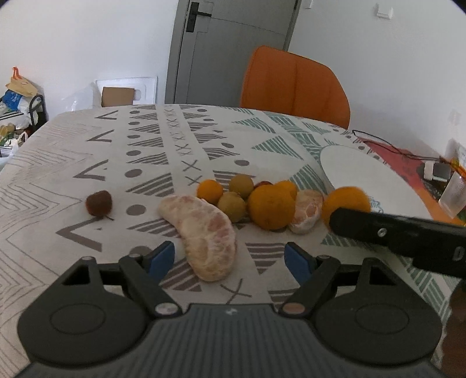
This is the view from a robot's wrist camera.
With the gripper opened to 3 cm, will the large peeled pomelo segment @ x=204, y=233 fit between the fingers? No
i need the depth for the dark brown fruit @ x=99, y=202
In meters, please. I'd estimate 0.157 m.
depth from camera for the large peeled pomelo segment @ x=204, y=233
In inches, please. The large peeled pomelo segment @ x=204, y=233 sits about 6.4 in away.
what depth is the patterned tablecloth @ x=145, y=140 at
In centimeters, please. That's 26.9 cm.
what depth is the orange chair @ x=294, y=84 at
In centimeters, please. The camera is 68.8 cm from the orange chair @ x=294, y=84.
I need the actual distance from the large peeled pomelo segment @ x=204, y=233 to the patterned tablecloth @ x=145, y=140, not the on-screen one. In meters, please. Around 0.175 m.
